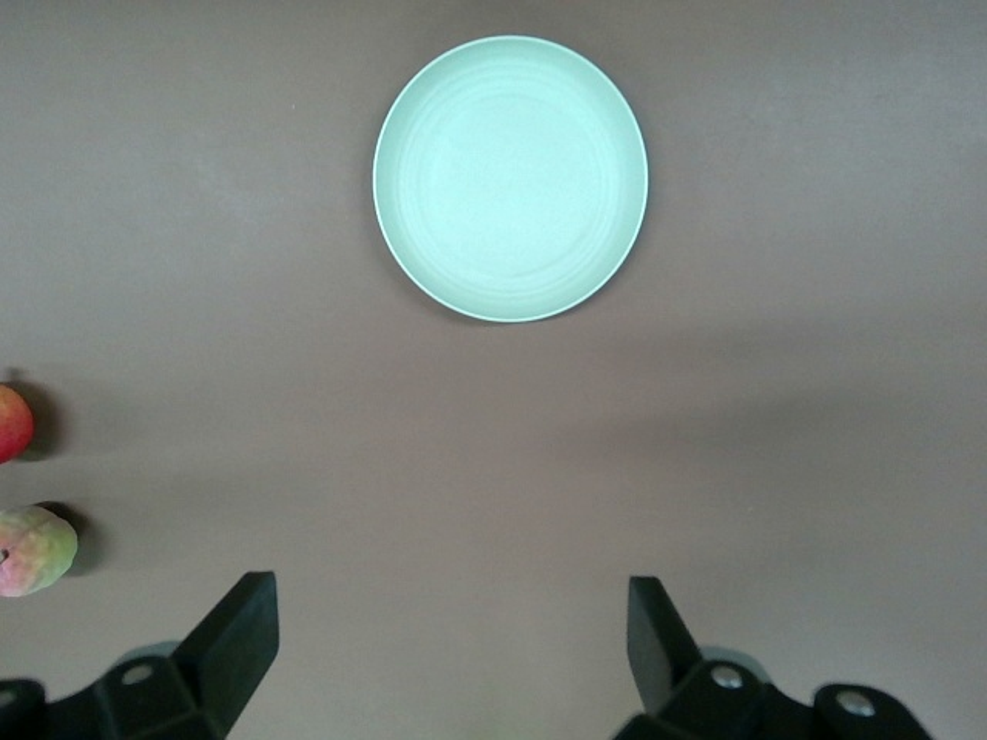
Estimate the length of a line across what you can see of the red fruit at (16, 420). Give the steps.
Real size: about 5.4 cm
Edges: (16, 393), (16, 455)
Size in pixels = 455 - 393 = 62 px
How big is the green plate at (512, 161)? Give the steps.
Real size: about 22.8 cm
Edges: (510, 36), (510, 321)
Size in pixels = 321 - 36 = 285 px
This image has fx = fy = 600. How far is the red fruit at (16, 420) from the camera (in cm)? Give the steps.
Distance from the camera = focal length * real size / size in pixels = 600 * 5.4 / 62 = 52.3 cm
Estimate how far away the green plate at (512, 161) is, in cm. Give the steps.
Distance from the camera = focal length * real size / size in pixels = 600 * 22.8 / 285 = 48.0 cm
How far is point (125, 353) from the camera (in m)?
0.541
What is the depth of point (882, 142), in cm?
50.8
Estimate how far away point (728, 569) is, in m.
0.594
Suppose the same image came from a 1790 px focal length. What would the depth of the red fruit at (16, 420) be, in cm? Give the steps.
Distance from the camera = focal length * real size / size in pixels = 1790 * 5.4 / 62 = 155.9 cm
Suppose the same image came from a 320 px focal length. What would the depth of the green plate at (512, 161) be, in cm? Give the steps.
Distance from the camera = focal length * real size / size in pixels = 320 * 22.8 / 285 = 25.6 cm
